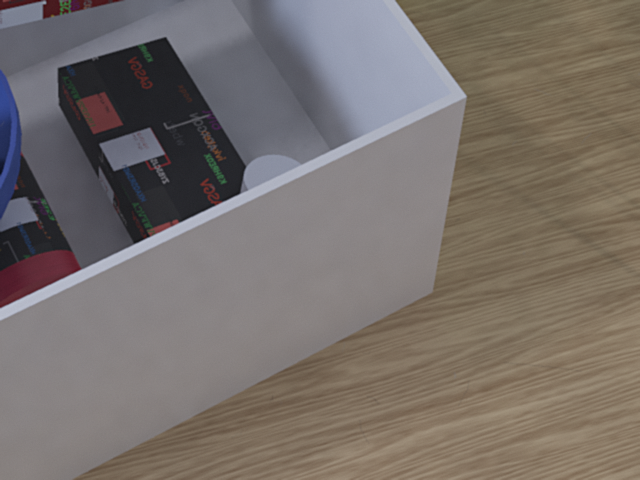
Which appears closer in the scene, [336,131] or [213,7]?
[336,131]

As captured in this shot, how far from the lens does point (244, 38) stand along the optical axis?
849 millimetres

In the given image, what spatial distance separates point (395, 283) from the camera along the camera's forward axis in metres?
0.71

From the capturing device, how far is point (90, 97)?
76.4 cm

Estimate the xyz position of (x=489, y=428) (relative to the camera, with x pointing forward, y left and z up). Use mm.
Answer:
(711, -104, -116)

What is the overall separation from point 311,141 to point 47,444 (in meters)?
0.29

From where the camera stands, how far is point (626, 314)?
74.6cm

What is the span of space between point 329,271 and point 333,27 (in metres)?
0.15

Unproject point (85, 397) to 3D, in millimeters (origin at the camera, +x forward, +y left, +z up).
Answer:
(616, 124, -84)

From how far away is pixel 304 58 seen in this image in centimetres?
76.1

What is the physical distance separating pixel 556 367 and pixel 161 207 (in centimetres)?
26.7

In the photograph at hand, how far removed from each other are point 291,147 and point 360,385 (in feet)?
0.59

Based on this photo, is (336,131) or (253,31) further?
(253,31)

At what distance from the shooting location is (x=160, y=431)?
70.9 cm

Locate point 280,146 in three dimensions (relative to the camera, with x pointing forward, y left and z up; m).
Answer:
(0.805, 0.027, 0.065)

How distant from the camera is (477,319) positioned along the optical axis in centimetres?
74.6

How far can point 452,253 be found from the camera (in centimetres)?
76.8

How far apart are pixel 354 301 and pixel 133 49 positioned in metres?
0.24

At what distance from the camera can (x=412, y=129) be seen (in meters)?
0.56

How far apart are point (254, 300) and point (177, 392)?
8.8cm

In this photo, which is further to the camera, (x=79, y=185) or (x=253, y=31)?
(x=253, y=31)
